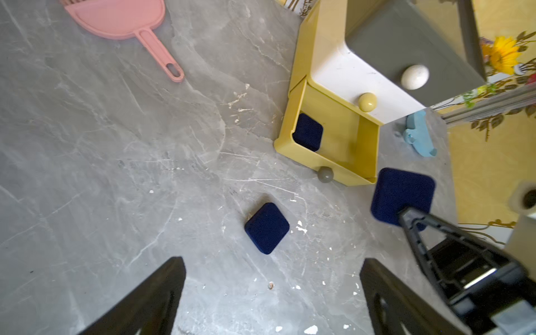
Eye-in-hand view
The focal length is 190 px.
The approach-axis offset between the TCP and the pink hand brush is two hundred fifty-six millimetres.
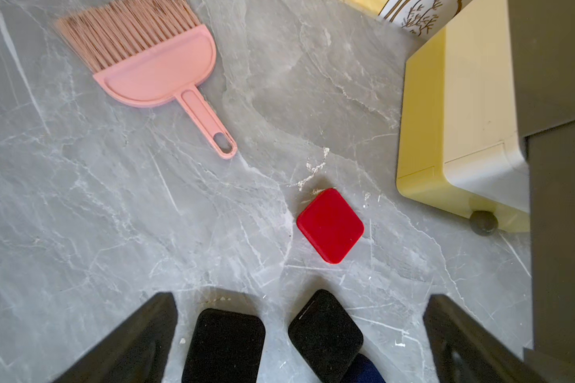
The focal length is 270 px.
The approach-axis offset between the TCP and the red velvet rounded-square brooch box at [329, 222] is one hundred fifty-two millimetres.
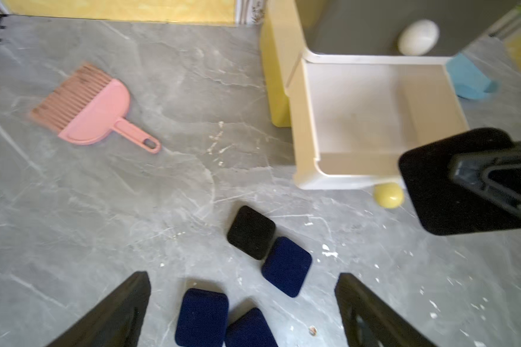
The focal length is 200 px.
The approach-axis offset between the TCP and the pink hand brush is two hundred fifty-eight millimetres.
